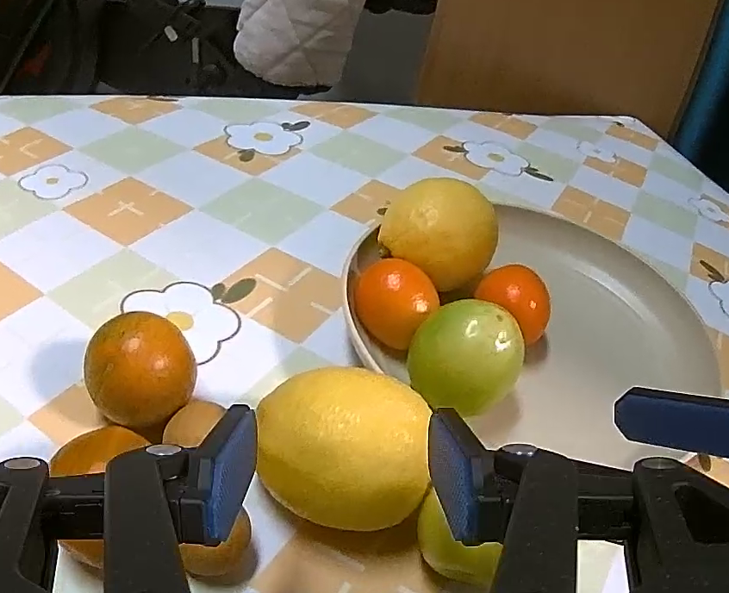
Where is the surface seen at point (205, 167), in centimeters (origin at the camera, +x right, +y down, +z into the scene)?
(-10.2, -8.2, 40.0)

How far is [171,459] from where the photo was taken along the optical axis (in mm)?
108

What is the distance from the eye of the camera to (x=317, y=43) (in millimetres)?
816

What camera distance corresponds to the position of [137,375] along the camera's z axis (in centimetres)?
21.4

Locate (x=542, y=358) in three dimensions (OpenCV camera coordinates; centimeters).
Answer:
(8.7, 3.0, 30.6)

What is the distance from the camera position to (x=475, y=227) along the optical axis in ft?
0.990

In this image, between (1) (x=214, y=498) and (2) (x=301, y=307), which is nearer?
(1) (x=214, y=498)

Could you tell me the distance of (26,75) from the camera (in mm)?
1123

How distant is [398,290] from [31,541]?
0.217 m

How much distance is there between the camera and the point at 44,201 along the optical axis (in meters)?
0.338

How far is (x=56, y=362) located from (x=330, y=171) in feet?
0.764

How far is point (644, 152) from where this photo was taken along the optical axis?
1.873ft

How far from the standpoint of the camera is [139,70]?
1.119m

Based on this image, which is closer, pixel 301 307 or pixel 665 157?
pixel 301 307

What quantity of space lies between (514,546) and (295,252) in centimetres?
28.0

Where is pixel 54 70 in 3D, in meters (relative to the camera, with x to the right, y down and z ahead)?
(-0.608, -0.442, 1.110)

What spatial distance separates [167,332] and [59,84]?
1.136 meters

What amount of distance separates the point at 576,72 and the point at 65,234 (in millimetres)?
577

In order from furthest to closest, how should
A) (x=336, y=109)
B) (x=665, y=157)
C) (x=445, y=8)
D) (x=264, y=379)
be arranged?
(x=445, y=8)
(x=665, y=157)
(x=336, y=109)
(x=264, y=379)

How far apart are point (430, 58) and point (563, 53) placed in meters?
0.153

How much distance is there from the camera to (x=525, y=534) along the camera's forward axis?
0.261 ft

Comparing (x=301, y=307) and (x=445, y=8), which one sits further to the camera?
(x=445, y=8)

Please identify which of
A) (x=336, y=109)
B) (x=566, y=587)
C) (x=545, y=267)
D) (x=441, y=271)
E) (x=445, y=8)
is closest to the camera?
(x=566, y=587)
